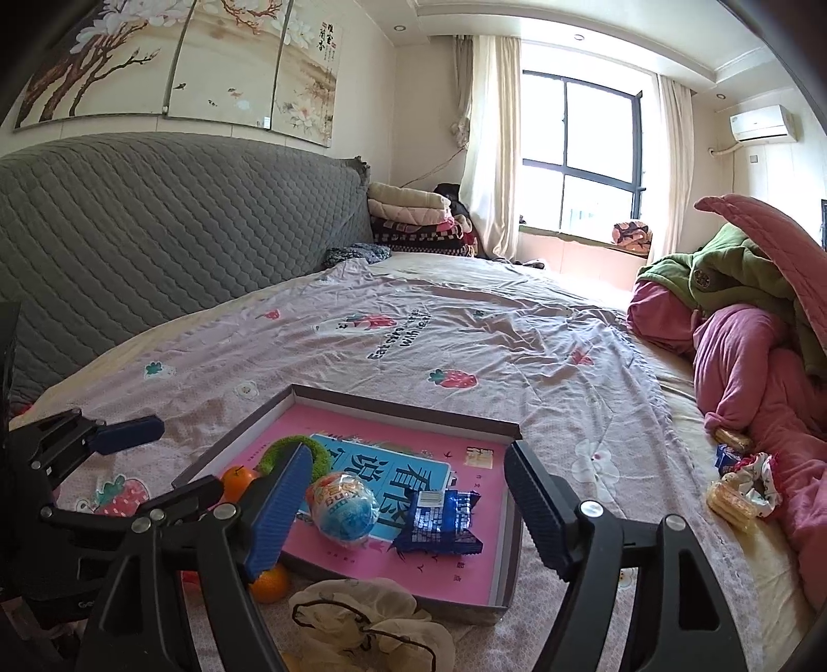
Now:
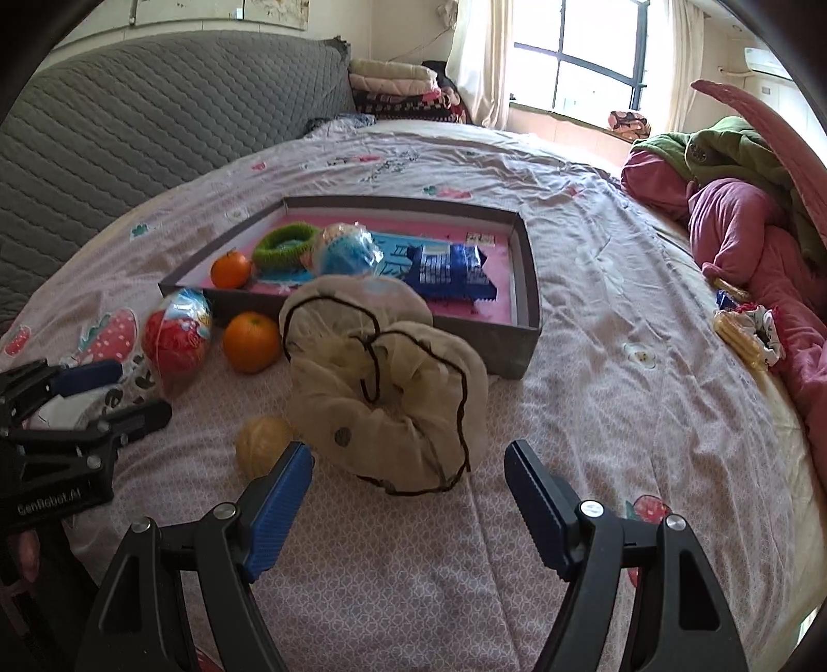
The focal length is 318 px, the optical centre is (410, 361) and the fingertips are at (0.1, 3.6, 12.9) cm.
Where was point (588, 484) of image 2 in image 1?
out of view
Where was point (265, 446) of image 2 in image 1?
out of view
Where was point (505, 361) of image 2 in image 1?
[480, 620]
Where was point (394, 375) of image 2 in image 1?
[381, 647]
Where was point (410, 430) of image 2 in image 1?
out of view
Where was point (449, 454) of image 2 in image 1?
out of view
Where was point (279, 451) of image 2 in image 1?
out of view
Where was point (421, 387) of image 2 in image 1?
[402, 654]
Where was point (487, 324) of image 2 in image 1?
[463, 604]
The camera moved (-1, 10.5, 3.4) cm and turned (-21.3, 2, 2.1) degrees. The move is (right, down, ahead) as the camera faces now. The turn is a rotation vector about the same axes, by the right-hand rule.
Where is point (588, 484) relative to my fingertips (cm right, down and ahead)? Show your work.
Same point in image 1: out of view, so can't triangulate
Depth: about 13.4 cm
Right of the camera: about 9.0 cm
Down from the camera: about 6.2 cm
Offset = (right, down, depth) - fingertips = (9.0, 6.2, 13.4) - (0.1, 3.6, 12.9) = (8.9, 2.6, 0.5) cm
Is that point where the fingertips would close? no
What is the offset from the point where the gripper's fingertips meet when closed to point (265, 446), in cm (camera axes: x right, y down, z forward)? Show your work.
Same point in image 1: out of view, so can't triangulate
Depth: about 13.4 cm
Right of the camera: about -6.8 cm
Down from the camera: about 4.0 cm
Offset = (right, down, depth) - fingertips = (-6.8, 4.0, 13.4) - (0.1, 3.6, 12.9) = (-6.9, 0.4, 0.5) cm
Is that point where the fingertips would close? no
